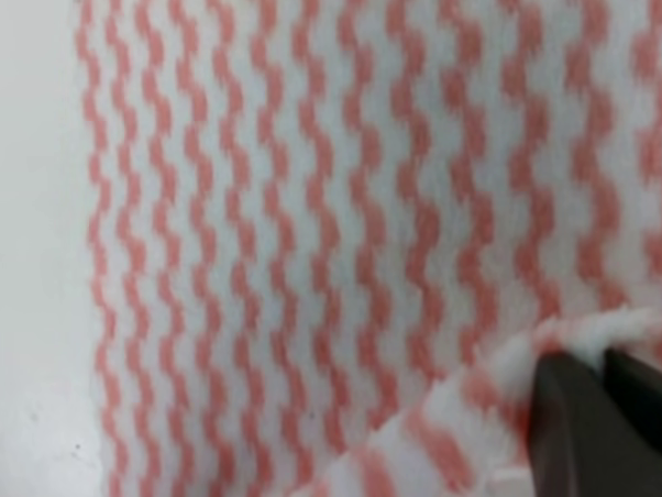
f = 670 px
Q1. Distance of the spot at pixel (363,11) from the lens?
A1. 184 millimetres

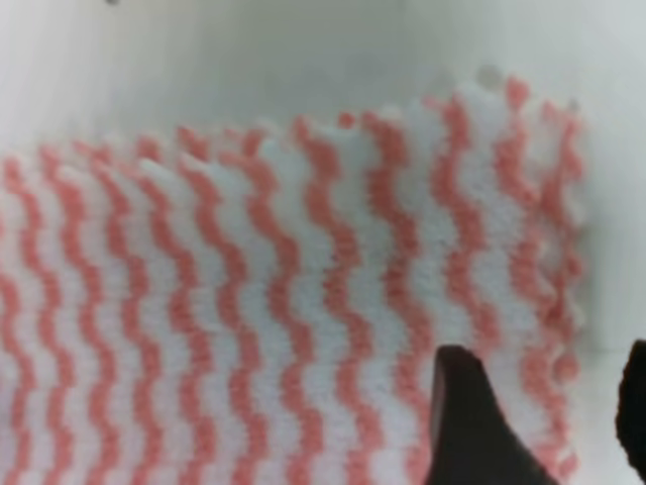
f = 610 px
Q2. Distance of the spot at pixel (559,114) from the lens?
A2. 135 millimetres

